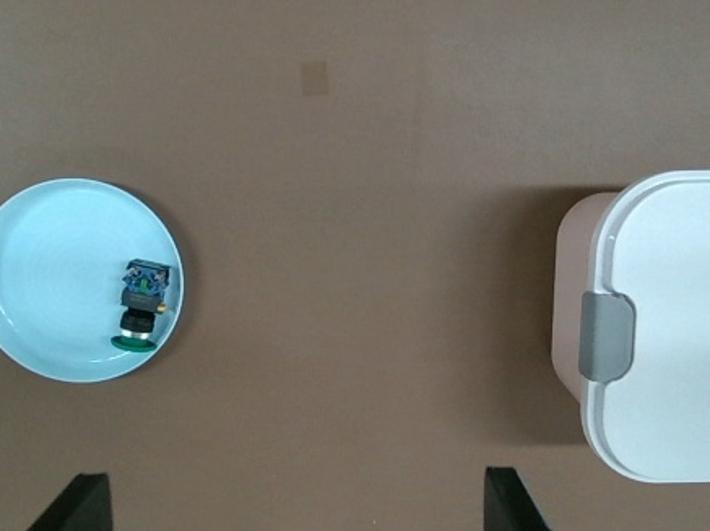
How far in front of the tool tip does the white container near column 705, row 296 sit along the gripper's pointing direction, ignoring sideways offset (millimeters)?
around 286 millimeters
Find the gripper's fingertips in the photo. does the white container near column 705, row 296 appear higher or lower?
higher
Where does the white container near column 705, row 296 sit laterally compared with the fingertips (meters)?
right 0.271 meters
